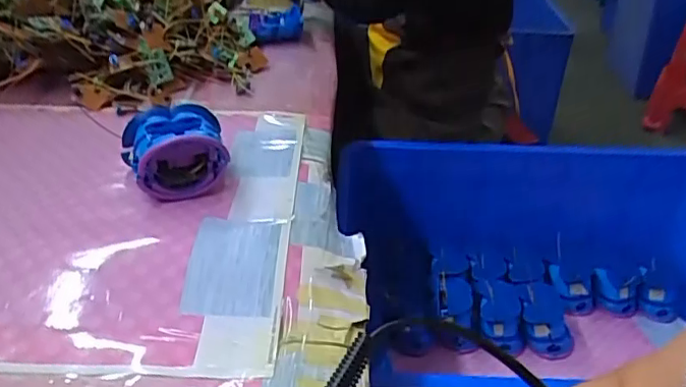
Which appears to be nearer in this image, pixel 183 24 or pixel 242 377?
pixel 242 377

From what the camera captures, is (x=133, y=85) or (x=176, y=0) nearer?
(x=133, y=85)

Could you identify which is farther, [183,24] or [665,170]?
[665,170]

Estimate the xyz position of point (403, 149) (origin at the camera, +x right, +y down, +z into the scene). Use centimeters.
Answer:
(9.4, -6.9, 93.5)

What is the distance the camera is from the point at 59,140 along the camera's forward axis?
655 millimetres

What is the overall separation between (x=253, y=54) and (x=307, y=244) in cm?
43.3

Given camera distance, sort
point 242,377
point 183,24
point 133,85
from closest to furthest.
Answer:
point 242,377 < point 133,85 < point 183,24

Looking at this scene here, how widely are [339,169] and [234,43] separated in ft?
0.789

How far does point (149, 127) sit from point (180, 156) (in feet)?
0.146

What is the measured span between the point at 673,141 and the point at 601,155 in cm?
175.6

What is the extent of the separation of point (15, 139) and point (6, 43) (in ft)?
0.519

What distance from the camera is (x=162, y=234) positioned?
509 mm

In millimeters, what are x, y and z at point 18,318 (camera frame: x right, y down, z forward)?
(-237, 91, 441)

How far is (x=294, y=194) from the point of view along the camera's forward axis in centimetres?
56.8

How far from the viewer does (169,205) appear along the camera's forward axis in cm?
54.9

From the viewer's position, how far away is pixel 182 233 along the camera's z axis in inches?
20.14

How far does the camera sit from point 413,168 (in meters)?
0.934

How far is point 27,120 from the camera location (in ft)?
2.301

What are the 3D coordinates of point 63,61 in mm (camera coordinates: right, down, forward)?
(-343, -162, 739)

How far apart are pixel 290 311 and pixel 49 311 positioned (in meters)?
0.177

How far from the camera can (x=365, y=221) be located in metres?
0.930

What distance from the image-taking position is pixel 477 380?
555mm

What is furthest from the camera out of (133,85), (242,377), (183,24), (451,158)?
(451,158)
